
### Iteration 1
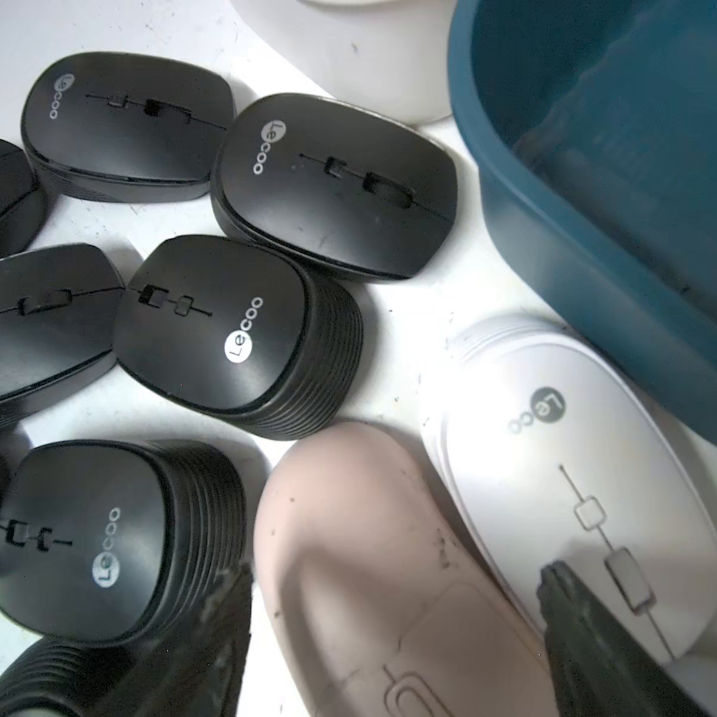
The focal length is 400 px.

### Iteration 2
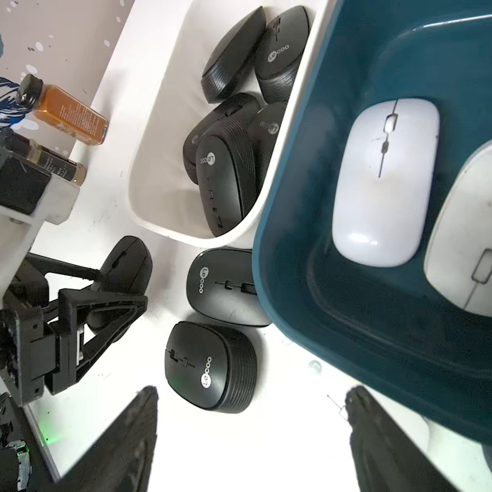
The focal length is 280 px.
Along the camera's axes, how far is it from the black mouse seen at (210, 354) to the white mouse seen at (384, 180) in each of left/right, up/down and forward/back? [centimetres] right by 11.7 centimetres; up by 11.8 centimetres; back by 3.7 centimetres
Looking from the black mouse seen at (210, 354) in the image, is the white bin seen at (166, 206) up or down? up
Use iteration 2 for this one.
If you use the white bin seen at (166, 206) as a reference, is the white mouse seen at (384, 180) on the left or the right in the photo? right
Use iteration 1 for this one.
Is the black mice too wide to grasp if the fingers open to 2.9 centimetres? yep
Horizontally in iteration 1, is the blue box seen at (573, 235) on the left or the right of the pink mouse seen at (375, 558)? right
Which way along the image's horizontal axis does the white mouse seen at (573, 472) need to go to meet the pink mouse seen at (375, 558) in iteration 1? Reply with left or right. left
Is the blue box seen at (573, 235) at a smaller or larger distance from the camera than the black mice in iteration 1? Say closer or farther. closer
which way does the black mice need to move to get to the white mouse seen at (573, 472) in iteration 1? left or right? right
